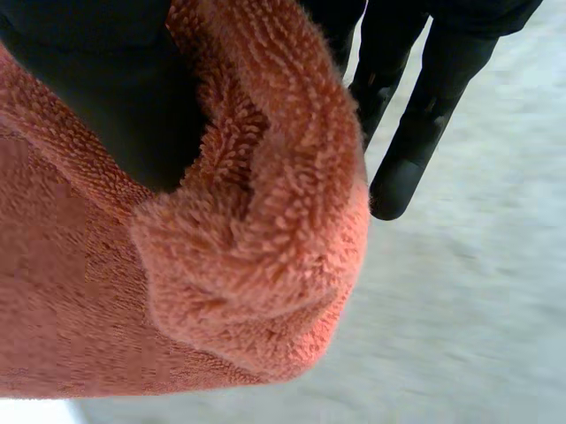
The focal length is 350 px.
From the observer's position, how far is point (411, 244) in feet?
1.75

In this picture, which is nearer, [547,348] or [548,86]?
[547,348]

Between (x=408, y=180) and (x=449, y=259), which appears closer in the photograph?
(x=408, y=180)

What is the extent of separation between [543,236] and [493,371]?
0.722 ft

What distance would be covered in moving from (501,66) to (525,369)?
514mm

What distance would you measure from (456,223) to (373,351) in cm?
23.4

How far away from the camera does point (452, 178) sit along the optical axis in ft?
1.86

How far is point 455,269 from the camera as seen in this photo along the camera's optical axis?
515 millimetres

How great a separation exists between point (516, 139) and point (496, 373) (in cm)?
37.9

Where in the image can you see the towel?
[221, 256]

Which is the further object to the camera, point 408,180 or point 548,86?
point 548,86

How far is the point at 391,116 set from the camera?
61.4 centimetres

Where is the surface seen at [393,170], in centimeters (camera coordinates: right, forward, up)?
(8.8, 26.8, 3.0)

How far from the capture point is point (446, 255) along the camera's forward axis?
524mm

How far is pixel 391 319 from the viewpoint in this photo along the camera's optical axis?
495 millimetres

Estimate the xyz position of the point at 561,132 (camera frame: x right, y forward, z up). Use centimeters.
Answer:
(47.9, 58.8, 13.2)

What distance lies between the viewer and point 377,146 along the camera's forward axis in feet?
1.96

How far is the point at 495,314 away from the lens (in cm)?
49.0
